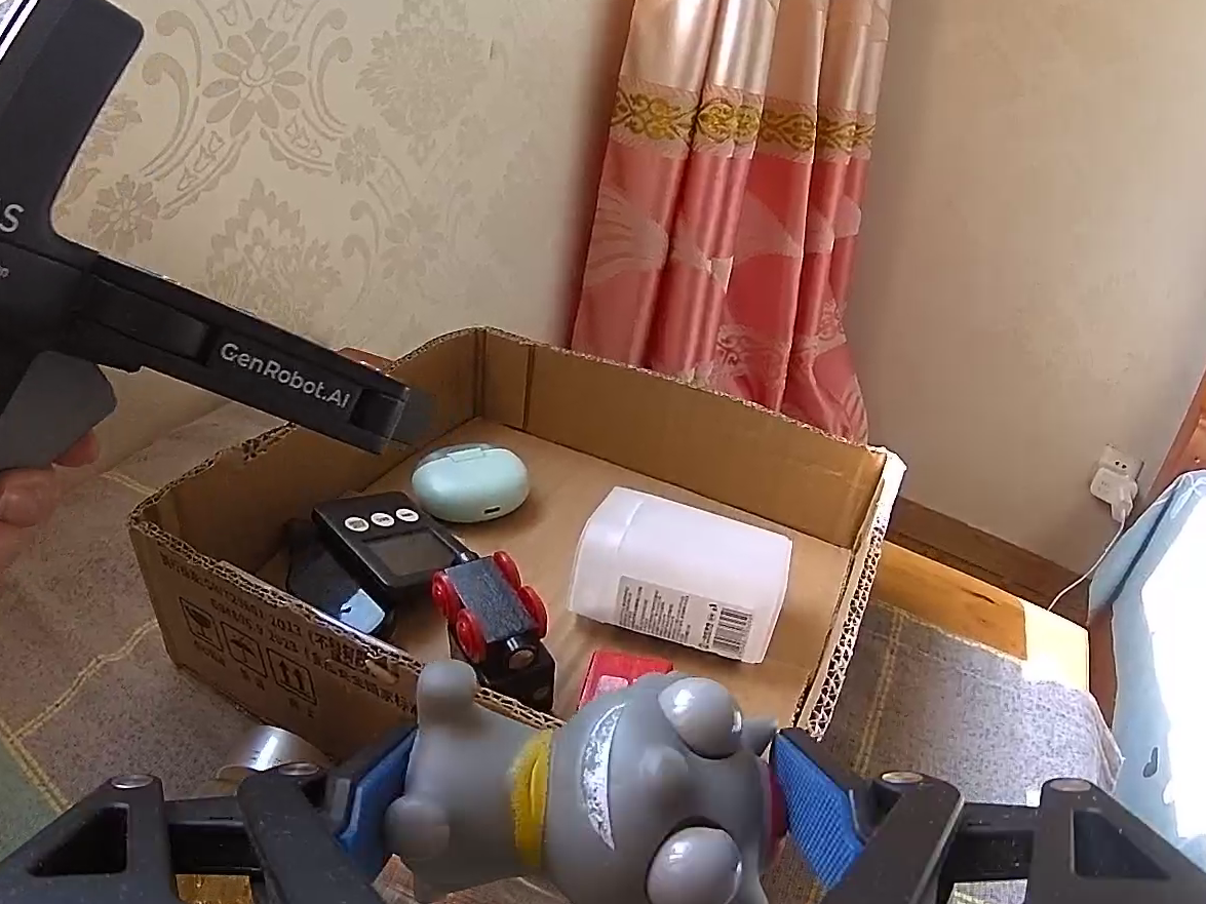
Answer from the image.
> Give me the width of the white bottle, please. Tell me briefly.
Just about 3.2 inches.
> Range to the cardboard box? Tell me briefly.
Looks like 17.1 inches.
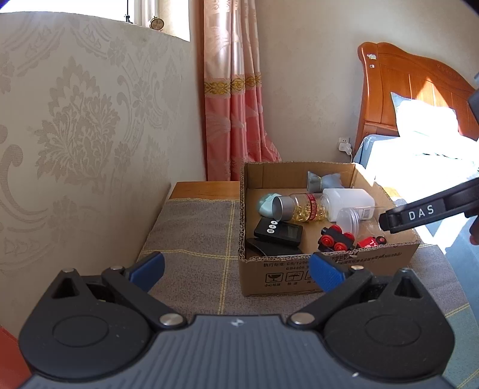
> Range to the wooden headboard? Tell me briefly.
Looks like 38.5 inches.
